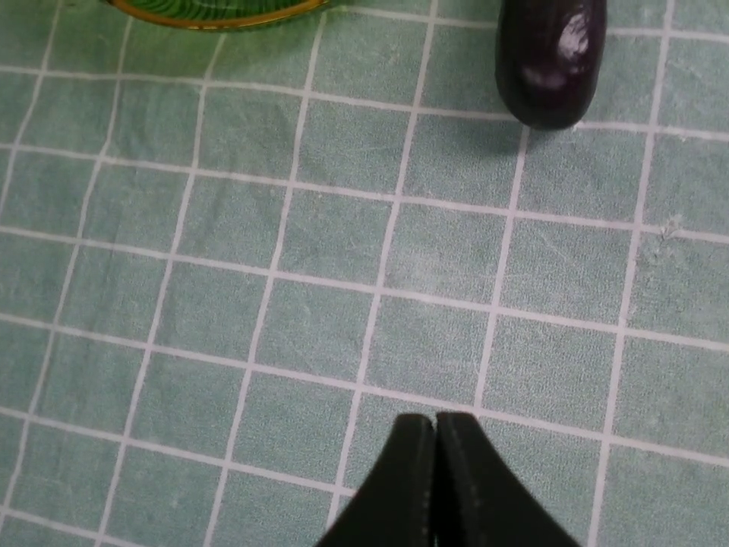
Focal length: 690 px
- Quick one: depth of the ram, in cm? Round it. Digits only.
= can't see any ram
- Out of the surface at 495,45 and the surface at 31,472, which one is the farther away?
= surface at 31,472
